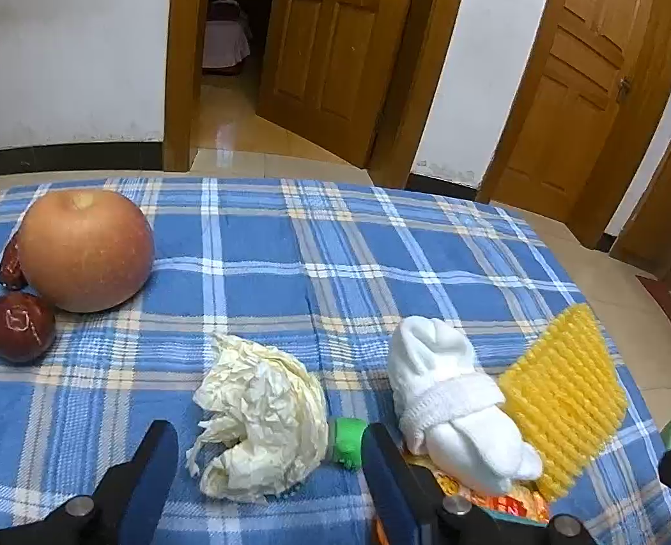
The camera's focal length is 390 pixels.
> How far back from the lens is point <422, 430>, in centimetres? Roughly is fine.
14 cm
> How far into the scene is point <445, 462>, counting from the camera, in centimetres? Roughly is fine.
14 cm
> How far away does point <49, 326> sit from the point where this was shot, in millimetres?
153 mm
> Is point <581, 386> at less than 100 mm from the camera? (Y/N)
N
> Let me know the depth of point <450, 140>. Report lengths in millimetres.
1525 mm
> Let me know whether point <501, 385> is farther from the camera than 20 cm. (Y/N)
N
